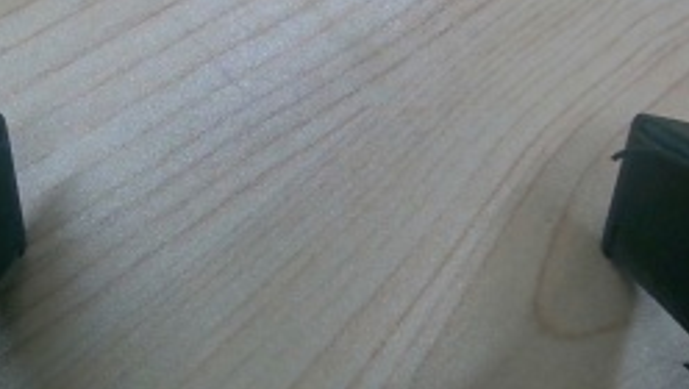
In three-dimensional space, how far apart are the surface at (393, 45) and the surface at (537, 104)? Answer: About 2.7 cm.
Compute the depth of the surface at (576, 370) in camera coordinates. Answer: About 9.7 cm.
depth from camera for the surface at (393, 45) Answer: About 11.0 cm.
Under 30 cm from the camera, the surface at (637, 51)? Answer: Yes.
